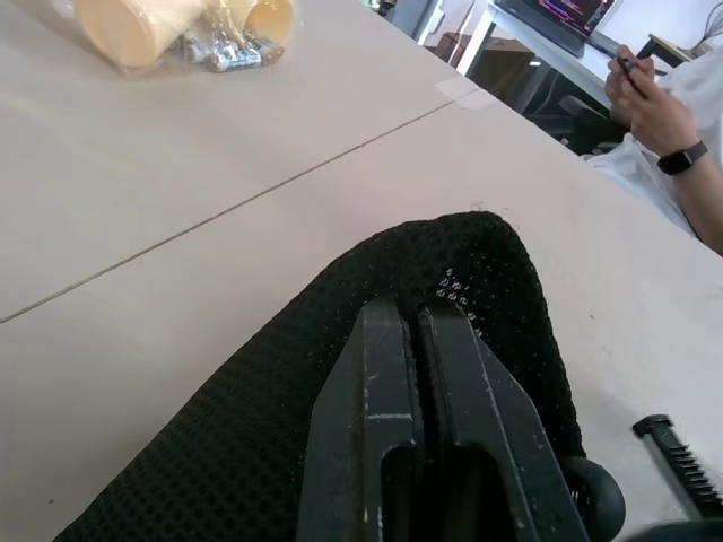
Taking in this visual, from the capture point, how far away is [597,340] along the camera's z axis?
313mm

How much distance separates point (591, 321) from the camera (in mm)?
326

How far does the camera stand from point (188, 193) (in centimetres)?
25.4

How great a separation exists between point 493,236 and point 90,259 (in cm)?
18.5

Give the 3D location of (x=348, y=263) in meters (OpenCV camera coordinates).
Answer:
(-0.003, -0.003, 0.111)

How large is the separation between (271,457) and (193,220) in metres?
0.183

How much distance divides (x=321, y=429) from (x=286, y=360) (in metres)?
0.043

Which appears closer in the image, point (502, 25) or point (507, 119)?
point (507, 119)

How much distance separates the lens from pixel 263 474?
87 mm

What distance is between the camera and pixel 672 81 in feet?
2.951

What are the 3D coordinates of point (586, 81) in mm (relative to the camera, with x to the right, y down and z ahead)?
(565, -484, 1109)

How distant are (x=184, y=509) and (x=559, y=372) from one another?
93mm

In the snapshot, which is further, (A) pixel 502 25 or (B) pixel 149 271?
(A) pixel 502 25

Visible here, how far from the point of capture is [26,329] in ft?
0.570

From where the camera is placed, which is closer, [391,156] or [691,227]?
[391,156]

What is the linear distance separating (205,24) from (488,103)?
14.15 inches

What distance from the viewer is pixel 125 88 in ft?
0.964

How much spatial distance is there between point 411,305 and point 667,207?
2.925ft

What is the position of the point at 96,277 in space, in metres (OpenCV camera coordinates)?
(-0.120, 0.001, 0.200)

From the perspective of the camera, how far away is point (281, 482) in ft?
0.275

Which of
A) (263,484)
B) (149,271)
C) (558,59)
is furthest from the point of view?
(558,59)

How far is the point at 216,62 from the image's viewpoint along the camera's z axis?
34.0 centimetres

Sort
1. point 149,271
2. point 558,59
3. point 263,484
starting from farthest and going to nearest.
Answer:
1. point 558,59
2. point 149,271
3. point 263,484
